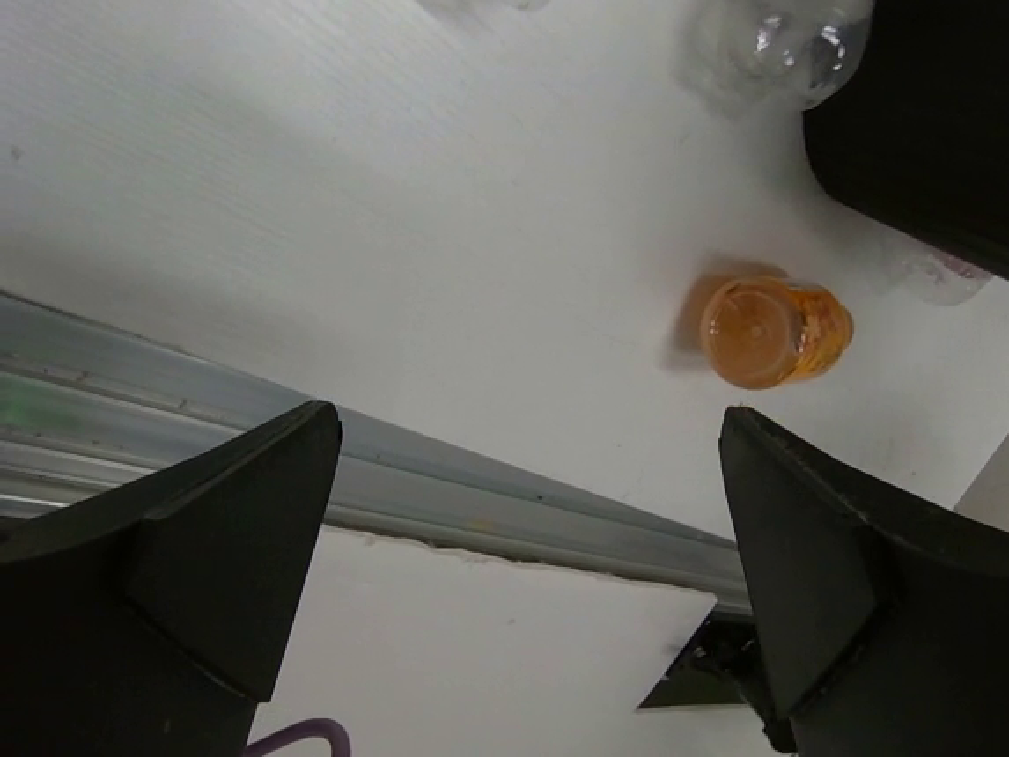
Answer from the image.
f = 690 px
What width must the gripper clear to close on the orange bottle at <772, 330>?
5.9 cm

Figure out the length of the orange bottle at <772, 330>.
9.1 cm

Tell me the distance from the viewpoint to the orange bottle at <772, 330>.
37.4 cm

